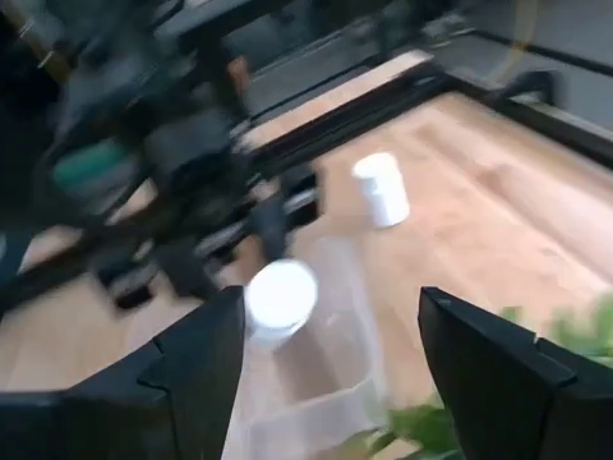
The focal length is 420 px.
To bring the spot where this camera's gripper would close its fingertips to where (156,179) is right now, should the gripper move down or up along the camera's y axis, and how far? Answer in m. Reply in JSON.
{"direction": "up", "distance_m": 0.056}

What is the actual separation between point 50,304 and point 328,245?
40.6cm

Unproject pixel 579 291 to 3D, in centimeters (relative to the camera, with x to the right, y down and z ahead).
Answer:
(21.2, 4.8, 32.4)

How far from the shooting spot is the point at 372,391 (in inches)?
12.68

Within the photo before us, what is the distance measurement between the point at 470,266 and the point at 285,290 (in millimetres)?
213

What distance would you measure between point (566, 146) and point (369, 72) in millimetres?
403

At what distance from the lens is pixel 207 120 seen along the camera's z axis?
276 mm

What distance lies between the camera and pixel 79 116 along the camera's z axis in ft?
0.931

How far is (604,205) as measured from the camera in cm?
37.4

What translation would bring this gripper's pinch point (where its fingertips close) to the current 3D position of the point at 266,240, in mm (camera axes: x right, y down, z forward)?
(-37, -11, 183)

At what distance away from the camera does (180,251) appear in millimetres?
275

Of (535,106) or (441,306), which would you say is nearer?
(441,306)

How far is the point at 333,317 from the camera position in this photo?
386mm

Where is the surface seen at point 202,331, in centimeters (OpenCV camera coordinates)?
(-2.0, 1.9, 7.7)

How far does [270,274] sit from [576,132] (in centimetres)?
39.0

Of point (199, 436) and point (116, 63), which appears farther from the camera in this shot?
point (116, 63)

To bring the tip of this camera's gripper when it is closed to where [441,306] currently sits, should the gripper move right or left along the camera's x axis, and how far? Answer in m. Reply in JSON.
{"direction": "right", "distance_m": 0.021}

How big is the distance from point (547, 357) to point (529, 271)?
1.054 feet

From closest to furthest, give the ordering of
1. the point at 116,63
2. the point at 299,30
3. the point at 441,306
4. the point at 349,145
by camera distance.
1. the point at 441,306
2. the point at 116,63
3. the point at 349,145
4. the point at 299,30

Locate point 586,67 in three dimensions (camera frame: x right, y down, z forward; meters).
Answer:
(1.446, -0.840, 2.152)

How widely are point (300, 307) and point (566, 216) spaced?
28.7 centimetres

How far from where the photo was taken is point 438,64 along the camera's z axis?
0.650 m

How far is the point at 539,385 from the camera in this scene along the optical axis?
0.061 meters

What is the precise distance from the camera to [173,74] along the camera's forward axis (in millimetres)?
323

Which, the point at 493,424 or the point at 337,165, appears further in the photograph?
the point at 337,165

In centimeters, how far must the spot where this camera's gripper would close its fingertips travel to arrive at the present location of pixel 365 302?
28.5

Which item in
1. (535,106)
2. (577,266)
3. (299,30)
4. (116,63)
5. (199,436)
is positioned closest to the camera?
(199,436)
